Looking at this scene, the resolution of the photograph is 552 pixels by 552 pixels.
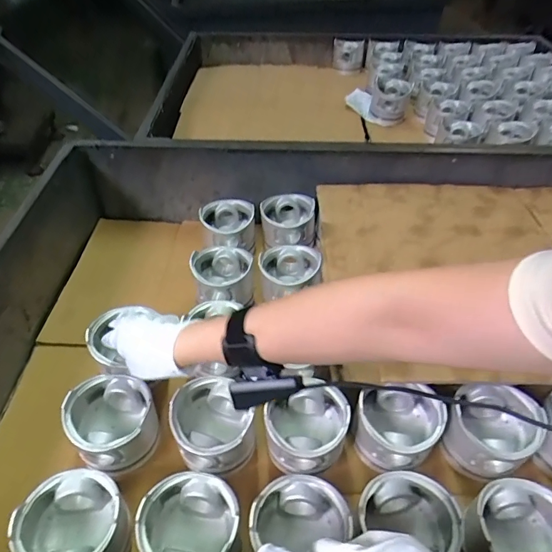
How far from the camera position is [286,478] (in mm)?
491

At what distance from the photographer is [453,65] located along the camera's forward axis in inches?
44.18

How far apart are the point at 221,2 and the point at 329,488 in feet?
3.831

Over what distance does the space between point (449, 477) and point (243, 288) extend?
1.365 ft

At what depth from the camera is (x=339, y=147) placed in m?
0.827

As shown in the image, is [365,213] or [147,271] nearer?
[365,213]

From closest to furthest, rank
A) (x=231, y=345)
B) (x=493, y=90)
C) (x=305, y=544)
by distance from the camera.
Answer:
(x=231, y=345) < (x=305, y=544) < (x=493, y=90)

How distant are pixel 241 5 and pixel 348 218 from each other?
703 mm

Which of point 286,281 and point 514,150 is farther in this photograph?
point 514,150

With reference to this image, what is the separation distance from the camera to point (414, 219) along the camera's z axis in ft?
2.622

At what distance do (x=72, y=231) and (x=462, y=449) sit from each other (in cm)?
75.7

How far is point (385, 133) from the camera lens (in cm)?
104.4

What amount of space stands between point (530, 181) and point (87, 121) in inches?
34.47

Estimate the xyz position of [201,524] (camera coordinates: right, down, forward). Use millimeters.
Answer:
(-85, 285, 498)

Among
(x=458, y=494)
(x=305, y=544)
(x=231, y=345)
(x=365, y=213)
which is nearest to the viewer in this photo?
(x=231, y=345)

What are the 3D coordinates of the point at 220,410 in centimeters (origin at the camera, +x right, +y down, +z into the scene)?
(-7.6, 18.3, 59.3)

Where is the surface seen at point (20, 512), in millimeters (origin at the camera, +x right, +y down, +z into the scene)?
(-263, 244, 448)

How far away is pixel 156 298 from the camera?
3.022 feet

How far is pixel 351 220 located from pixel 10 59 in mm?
658

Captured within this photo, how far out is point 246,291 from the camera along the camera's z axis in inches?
29.91

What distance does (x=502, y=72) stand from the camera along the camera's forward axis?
1.077 m

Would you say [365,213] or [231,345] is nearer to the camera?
[231,345]

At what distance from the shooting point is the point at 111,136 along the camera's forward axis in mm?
881
